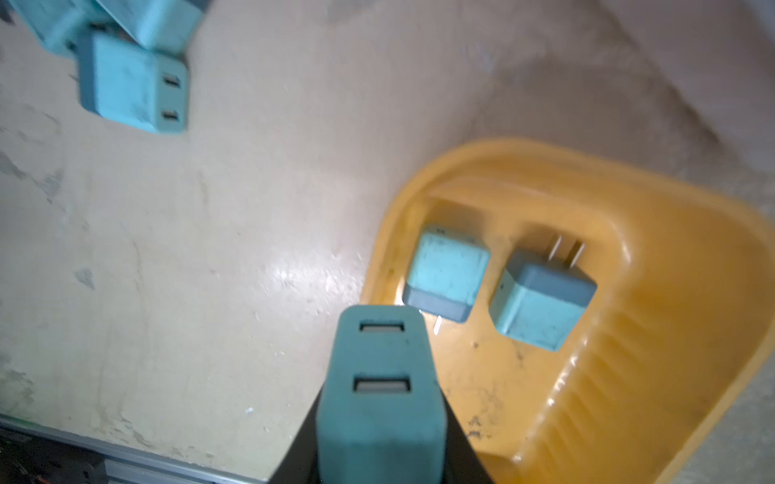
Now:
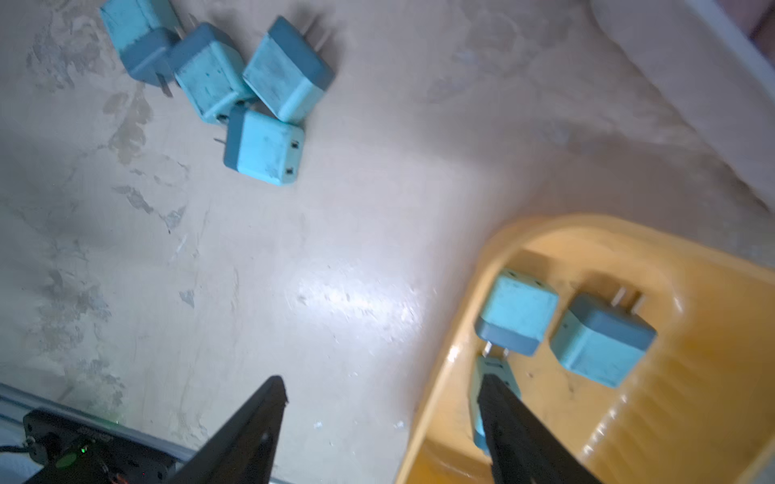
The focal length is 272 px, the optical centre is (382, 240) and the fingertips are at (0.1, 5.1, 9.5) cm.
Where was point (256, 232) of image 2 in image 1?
[150, 195]
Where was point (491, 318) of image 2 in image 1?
[416, 282]
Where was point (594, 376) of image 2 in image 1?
[533, 340]
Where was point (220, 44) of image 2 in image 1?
out of view
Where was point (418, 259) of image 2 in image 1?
[338, 220]
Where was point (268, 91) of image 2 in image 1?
[118, 5]
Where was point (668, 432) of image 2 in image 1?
[617, 395]
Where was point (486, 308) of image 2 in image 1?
[411, 271]
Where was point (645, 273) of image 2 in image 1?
[590, 221]
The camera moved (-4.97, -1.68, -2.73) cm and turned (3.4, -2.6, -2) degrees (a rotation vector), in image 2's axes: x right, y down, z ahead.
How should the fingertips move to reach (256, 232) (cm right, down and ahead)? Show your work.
Match in image 1: (150, 195)
Lens distortion: small
Without the rotation = (150, 195) rotated by (-3.4, 2.6, 2) degrees = (174, 205)
Disparity in x = 174 - 256 = -82 px
Pixels from centre = 174 - 382 = -208 px
Depth = (focal length × move right - pixels from centre × move ahead) / disparity = (272 × (-4.97) - (-208) × (-2.73)) / (-82) = (-1351.84 - 567.84) / (-82) = -1919.68 / (-82) = 23.4 cm
Right of the camera = (x - centre x) × depth / focal length = (256 - 382) × 23.4 / 272 = -10.8 cm
Down from the camera = (y - centre y) × depth / focal length = (232 - 240) × 23.4 / 272 = -0.7 cm
From the fingertips = (right, down, depth) - fingertips = (-10.8, -0.7, 23.4) - (0.1, 5.1, 9.5) = (-10.9, -5.8, 13.9) cm
Is that point where the fingertips would close? no
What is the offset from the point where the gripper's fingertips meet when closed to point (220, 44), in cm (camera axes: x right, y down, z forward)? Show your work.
Match in image 1: out of view, so can't triangulate
Depth by eye ≈ 18.0 cm
Right of the camera ≈ -10.8 cm
Down from the camera ≈ -12.1 cm
From the fingertips = (right, down, depth) - fingertips = (-10.8, -12.1, 18.0) - (0.1, 5.1, 9.5) = (-10.9, -17.2, 8.5) cm
Is that point where the fingertips would close? no
